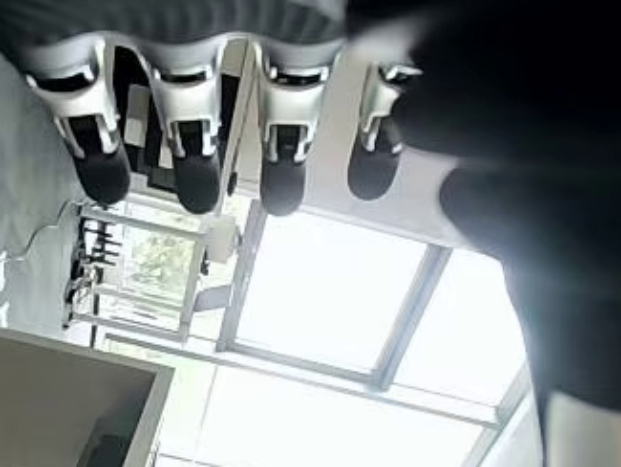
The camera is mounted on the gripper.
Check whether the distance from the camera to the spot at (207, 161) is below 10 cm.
no
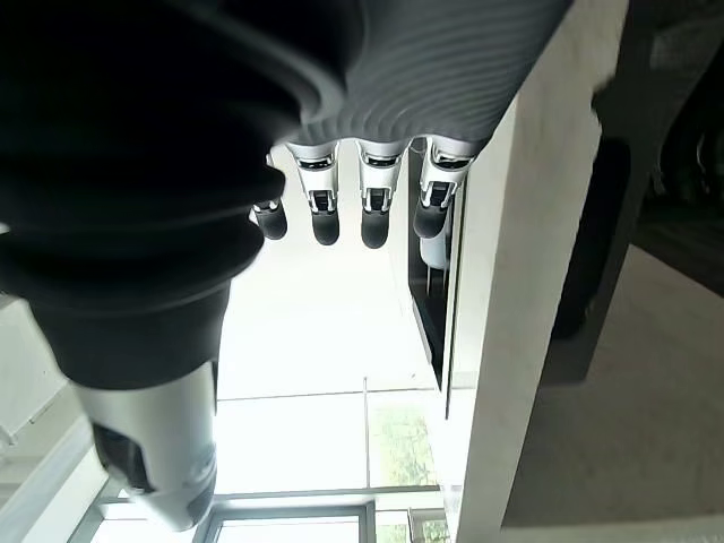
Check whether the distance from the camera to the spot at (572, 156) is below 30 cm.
yes
